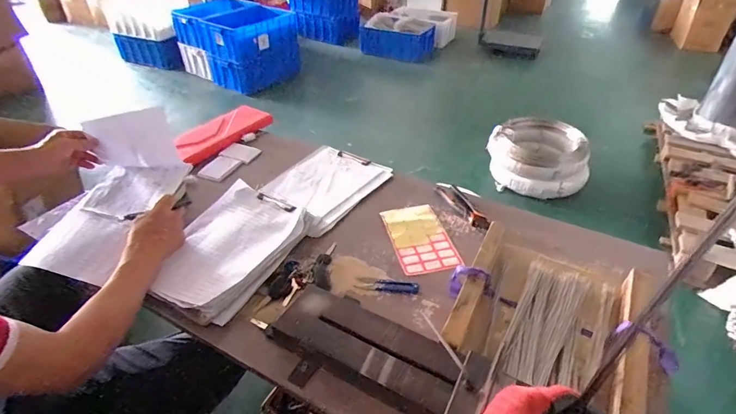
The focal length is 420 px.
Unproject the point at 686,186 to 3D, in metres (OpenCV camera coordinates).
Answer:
(1.313, -0.084, 1.720)

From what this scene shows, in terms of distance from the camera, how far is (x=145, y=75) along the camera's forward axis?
7.878 ft

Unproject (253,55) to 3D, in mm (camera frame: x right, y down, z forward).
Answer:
(-695, -920, 2533)

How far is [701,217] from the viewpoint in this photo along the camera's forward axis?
1597 millimetres

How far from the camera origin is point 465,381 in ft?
1.81

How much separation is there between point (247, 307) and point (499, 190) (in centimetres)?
149.2

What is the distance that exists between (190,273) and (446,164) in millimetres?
1924

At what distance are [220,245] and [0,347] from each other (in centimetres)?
34.5

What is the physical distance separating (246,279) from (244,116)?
0.62 metres

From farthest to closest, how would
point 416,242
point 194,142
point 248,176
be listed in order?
point 248,176, point 194,142, point 416,242

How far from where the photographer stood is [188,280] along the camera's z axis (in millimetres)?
720

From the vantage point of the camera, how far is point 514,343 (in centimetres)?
63.4

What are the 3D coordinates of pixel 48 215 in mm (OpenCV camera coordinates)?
(-682, 19, 892)

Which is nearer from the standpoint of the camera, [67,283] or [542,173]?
[67,283]

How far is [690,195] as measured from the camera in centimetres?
168.0

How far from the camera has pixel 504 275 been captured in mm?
735

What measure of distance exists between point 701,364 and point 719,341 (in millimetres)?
97

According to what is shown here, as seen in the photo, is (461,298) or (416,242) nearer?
(461,298)

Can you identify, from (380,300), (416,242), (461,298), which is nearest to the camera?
(461,298)

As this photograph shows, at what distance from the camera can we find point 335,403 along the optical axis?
1.976ft

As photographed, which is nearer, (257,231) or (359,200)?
(257,231)

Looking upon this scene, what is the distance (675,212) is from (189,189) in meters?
1.81

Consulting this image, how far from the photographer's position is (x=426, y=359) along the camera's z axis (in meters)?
0.58
